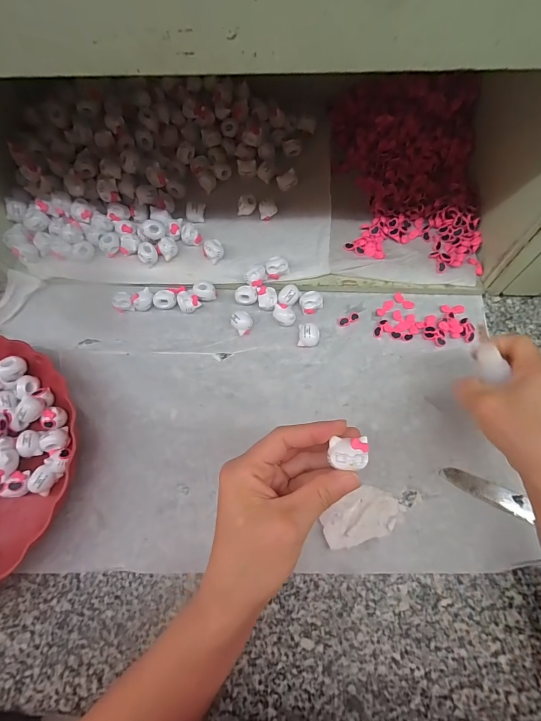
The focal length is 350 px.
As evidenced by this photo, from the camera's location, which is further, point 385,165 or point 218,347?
point 385,165

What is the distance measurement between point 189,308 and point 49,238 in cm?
19.0

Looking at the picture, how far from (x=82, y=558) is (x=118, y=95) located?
52.1cm

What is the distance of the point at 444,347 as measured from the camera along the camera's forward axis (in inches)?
14.96

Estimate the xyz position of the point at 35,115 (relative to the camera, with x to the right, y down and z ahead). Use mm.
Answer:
(-292, -304, 441)

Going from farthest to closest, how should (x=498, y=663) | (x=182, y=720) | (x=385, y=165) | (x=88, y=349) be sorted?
(x=385, y=165) → (x=88, y=349) → (x=498, y=663) → (x=182, y=720)

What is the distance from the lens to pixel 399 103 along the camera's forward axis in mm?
441

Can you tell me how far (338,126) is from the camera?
470 mm

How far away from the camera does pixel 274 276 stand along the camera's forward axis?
0.399 m

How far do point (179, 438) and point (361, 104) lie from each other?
47.9 cm

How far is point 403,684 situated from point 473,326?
33.3 cm

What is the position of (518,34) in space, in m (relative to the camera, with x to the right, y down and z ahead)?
(0.128, -0.169, 0.183)

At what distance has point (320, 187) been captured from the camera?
0.439 meters

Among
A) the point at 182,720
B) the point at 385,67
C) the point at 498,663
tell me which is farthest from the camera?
the point at 498,663

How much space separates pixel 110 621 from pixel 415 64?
18.02 inches

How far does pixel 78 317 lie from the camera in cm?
41.3

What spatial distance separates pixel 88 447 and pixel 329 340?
27.3cm

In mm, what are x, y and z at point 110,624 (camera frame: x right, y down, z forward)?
(-136, 225, 302)

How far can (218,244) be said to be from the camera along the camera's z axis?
406mm

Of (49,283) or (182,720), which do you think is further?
(49,283)

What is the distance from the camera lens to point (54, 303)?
1.380 feet

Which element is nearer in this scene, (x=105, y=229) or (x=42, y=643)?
(x=42, y=643)

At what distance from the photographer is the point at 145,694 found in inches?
8.77
